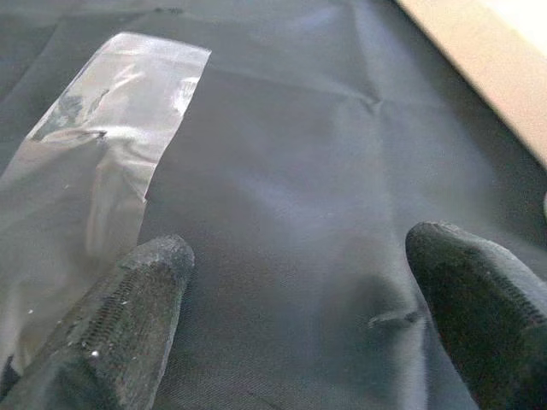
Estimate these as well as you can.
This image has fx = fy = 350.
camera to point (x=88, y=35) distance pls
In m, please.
Point (x=88, y=35) sits about 0.164 m away.
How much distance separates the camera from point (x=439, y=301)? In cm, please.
About 8.2 cm from the camera.
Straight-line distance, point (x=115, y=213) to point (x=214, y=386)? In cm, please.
It's about 6.2 cm.
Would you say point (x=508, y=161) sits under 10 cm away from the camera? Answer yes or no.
no
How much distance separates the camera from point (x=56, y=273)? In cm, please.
Roughly 9.5 cm.
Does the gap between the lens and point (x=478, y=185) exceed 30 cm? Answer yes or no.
no
